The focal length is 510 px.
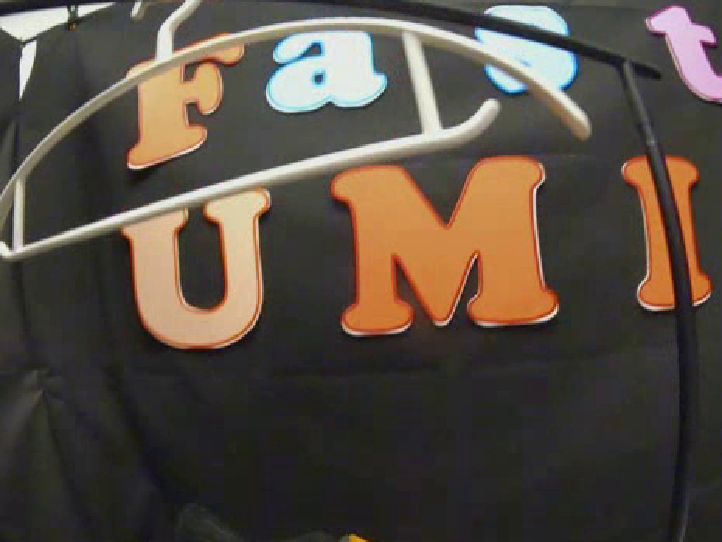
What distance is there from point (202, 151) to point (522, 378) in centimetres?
80.8

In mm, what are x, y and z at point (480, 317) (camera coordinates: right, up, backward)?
(200, -86, -809)

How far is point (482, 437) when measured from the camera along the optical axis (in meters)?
0.773

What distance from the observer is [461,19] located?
36.1cm

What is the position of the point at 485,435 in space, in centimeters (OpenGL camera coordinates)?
(21.2, -30.8, -77.3)

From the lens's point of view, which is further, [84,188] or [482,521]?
[84,188]

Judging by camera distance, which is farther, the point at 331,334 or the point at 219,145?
the point at 219,145

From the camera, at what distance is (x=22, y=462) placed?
0.794m

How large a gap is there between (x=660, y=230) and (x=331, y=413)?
0.702m

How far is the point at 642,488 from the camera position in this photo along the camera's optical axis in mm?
708

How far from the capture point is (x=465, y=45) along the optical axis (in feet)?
0.699

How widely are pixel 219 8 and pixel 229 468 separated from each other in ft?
3.908

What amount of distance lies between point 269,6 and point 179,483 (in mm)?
1219

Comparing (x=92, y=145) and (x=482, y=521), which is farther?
(x=92, y=145)

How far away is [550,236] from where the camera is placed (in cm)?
82.2

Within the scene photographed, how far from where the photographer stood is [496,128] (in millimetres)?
877

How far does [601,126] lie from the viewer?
845 millimetres

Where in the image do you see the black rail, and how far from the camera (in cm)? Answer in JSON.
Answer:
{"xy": [416, 10], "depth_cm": 34.8}

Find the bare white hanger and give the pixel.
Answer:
(277, 137)
